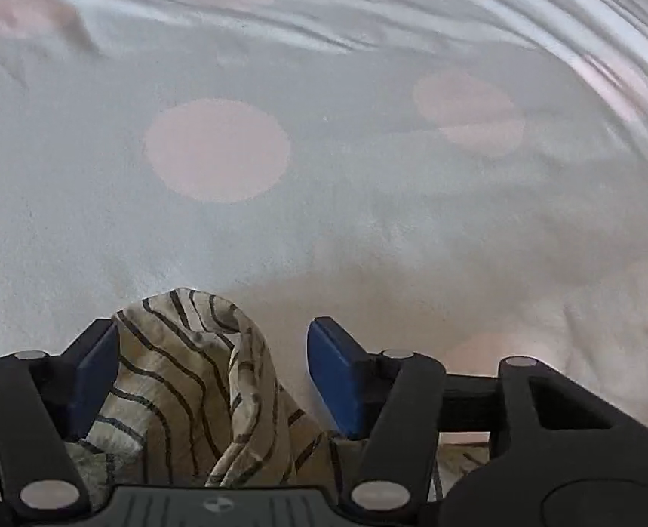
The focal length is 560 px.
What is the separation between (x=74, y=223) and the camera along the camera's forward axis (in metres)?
0.23

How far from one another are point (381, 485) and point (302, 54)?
303mm

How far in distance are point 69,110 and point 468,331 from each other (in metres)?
0.23

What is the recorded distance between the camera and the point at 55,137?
0.26 metres

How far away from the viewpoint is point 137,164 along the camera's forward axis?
0.26 m

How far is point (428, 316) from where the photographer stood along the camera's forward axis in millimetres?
238

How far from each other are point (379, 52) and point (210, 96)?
0.12 meters

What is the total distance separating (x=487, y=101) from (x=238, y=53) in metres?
0.16

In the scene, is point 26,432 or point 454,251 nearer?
point 26,432

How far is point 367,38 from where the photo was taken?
1.149ft

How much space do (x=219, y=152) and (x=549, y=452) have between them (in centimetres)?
23.0

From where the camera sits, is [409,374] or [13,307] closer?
[409,374]

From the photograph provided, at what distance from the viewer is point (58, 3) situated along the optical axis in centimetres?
32.6

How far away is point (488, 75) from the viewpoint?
349 mm

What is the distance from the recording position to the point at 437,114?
316 mm

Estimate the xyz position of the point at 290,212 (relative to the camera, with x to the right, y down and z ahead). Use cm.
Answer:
(-1.5, -2.3, 25.7)

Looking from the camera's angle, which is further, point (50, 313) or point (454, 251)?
point (454, 251)

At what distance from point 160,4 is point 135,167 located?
0.505 ft

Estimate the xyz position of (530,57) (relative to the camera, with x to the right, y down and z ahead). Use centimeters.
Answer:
(15.8, -14.5, 37.5)

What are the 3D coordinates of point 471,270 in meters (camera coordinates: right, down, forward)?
(0.069, 0.004, 0.255)

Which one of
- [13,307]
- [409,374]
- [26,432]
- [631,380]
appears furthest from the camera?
[631,380]

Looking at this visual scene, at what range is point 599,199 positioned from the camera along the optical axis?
0.30 meters

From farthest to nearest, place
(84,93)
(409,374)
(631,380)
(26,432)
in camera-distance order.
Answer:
1. (84,93)
2. (631,380)
3. (409,374)
4. (26,432)
